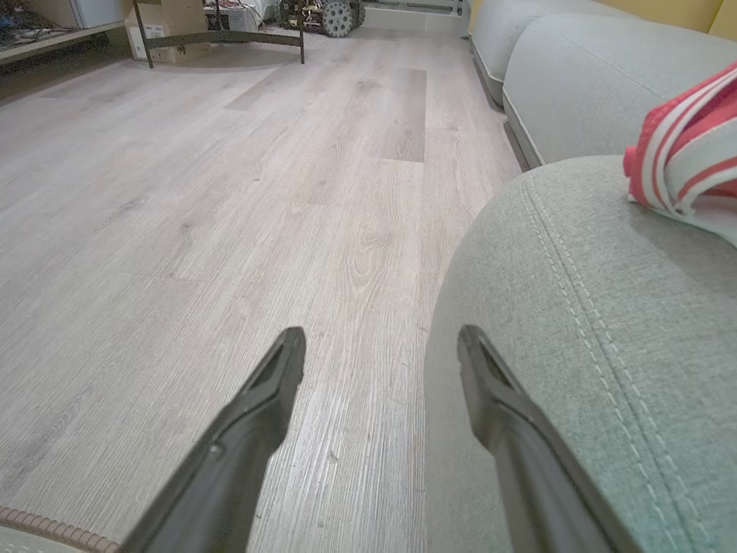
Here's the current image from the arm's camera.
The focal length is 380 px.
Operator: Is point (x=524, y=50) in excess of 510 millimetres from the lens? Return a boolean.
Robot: True
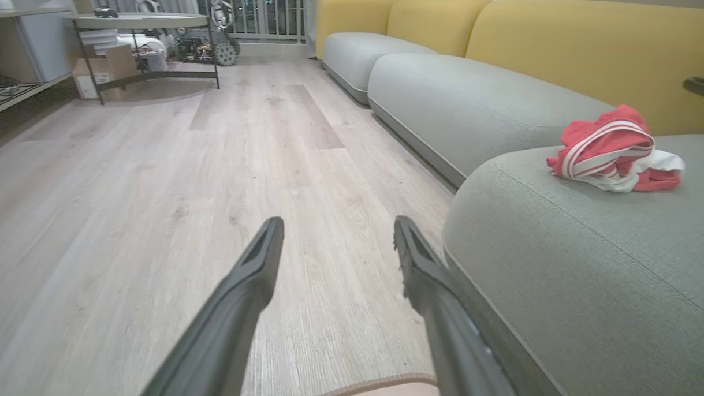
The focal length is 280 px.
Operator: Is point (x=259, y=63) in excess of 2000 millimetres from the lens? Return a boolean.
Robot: True
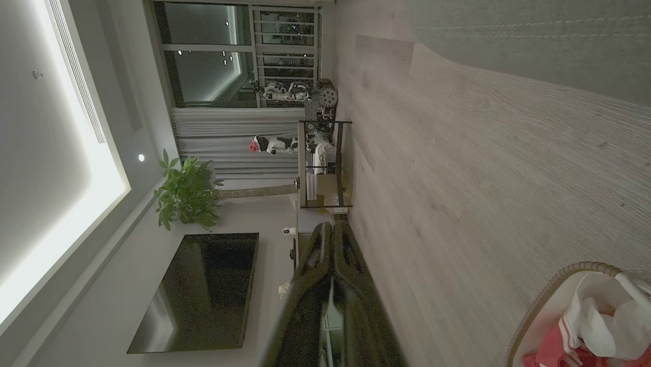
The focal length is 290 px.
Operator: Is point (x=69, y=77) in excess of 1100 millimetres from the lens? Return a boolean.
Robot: True
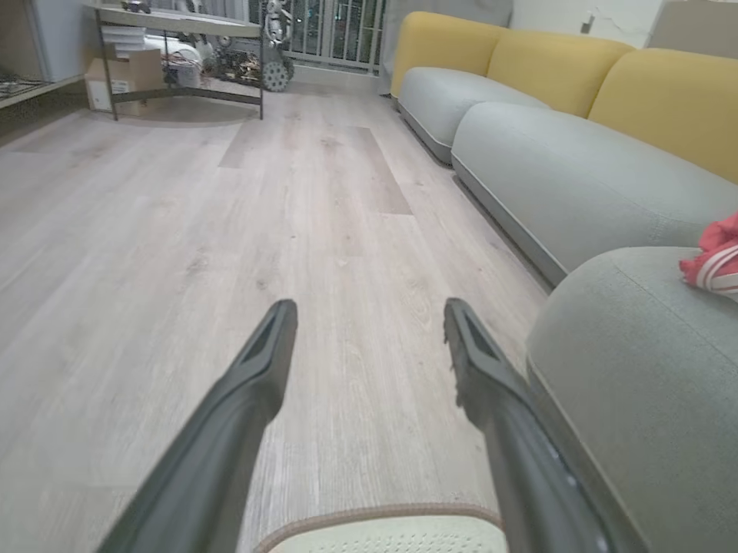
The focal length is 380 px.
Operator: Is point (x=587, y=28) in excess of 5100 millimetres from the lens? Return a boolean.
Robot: False
